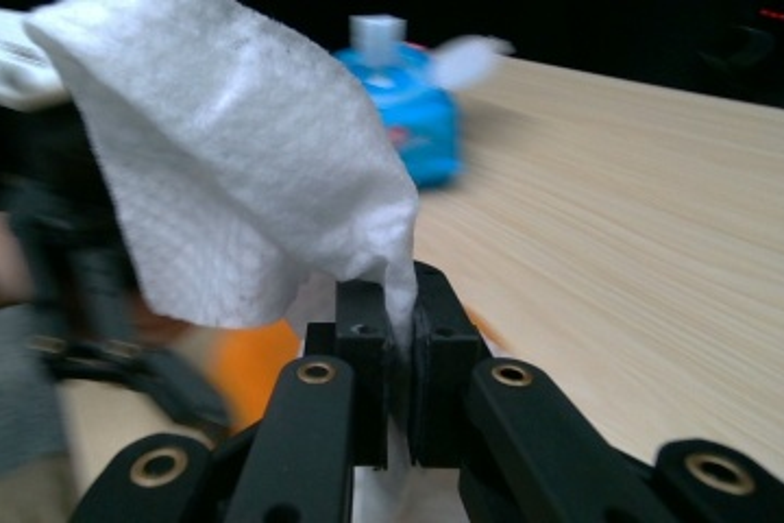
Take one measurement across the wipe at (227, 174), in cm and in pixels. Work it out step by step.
Actual size ≈ 5.5 cm
Edges: (121, 222), (374, 109)
Size in pixels = √((374 - 121)² + (222 - 109)²) = 277 px
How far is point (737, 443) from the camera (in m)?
0.21
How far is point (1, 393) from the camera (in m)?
1.20
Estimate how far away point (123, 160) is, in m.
0.09
